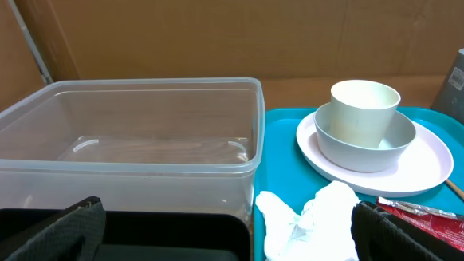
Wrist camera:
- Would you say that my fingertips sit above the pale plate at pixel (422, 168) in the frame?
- no
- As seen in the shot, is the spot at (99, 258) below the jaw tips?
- yes
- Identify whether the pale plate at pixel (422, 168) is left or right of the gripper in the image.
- right
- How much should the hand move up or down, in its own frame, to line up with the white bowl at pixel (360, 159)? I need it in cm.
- 10.2 centimeters down
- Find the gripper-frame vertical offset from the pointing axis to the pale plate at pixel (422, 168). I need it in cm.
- 11.6 centimeters down
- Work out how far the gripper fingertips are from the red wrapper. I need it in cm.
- 24.3 centimeters
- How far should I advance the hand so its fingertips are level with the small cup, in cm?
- 22.2 centimeters
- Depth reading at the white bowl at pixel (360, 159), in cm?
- 30.0 centimeters
